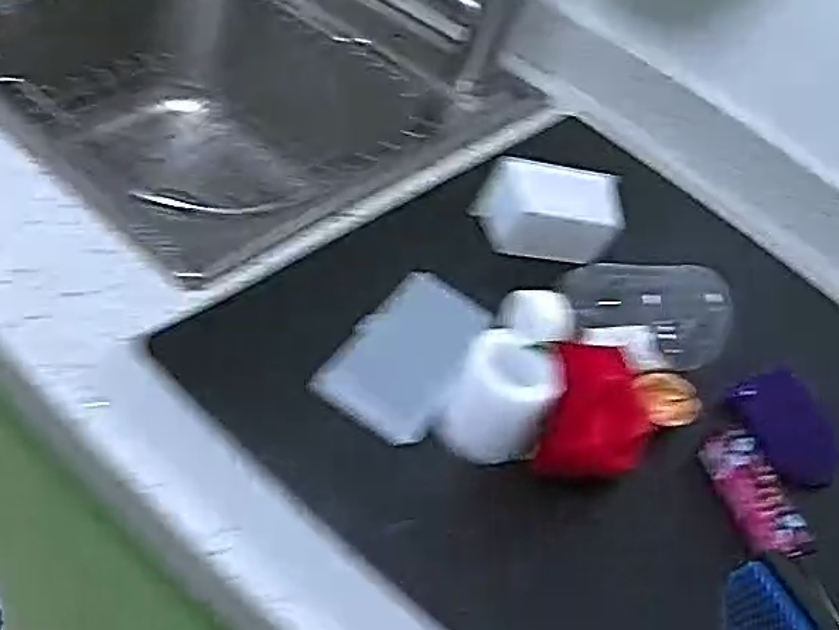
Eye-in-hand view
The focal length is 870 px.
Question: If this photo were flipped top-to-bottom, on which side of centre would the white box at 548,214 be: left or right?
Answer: Right

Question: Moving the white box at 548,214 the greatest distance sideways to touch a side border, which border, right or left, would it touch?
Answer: Left

